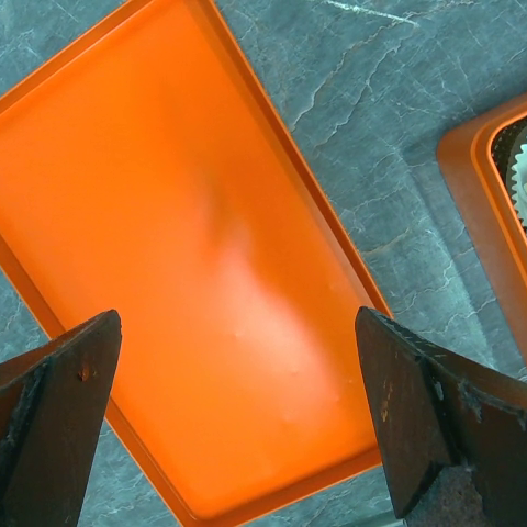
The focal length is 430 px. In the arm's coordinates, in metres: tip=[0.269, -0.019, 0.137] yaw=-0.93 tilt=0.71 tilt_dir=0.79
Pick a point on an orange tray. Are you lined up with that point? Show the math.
Orange tray: pixel (137, 181)
Going straight down, the gripper lands at: (265, 259)
Offset right in the image: about -0.080 m
Offset up in the image: about 0.050 m
Image right, in the arm's axes = (cos(yaw), sin(yaw)) = (cos(-0.93), sin(-0.93)) = (0.598, -0.802)
Image up, in the arm's axes = (-sin(yaw), cos(yaw)) = (0.802, 0.598)
Move = offset right * image right + offset up * image up = -0.080 * (0.598, -0.802) + 0.050 * (0.802, 0.598) = (-0.008, 0.094) m
Target = tip + move = (0.269, -0.019) + (-0.008, 0.094) = (0.261, 0.075) m
Distance to move = sqrt((-0.008)^2 + 0.094^2) = 0.094 m
Lined up (within 0.02 m)? 0.094 >= 0.02, so no
